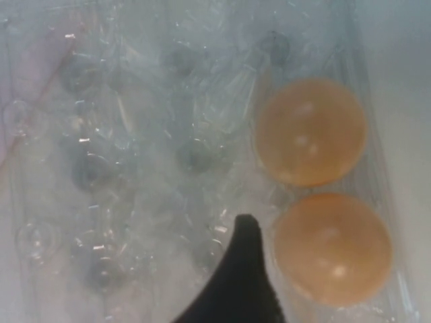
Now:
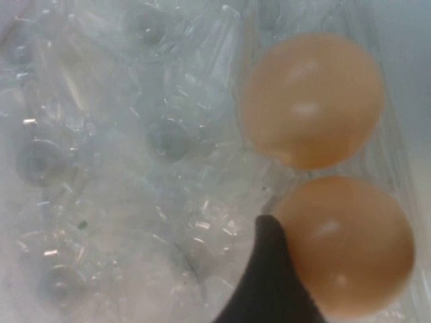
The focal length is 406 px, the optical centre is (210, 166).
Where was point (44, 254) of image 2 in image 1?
[93, 248]
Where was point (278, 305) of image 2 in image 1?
on the gripper
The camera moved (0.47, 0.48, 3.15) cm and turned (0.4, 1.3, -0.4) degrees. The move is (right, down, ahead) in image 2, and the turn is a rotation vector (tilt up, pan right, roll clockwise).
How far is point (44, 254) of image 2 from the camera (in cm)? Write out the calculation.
Same point in image 1: (93, 248)
Lens distortion: small
Corrected for the turn = (93, 248) rotated by (-0.4, -1.3, 0.4) degrees = (82, 251)
Shift in x = 82 - 44 = 38 px
Pixels from centre = 82 - 210 = -128 px
Depth = (focal length * move right - pixels from centre * move ahead) / shift = (406 * 0.47 - (-128) * 3.15) / 38 = (190.82 - (-403.2)) / 38 = 594.02 / 38 = 15.6 cm
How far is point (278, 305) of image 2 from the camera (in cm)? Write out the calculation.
Same point in image 1: it moves with the camera, so can't triangulate
Estimated depth ~ 6.9 cm
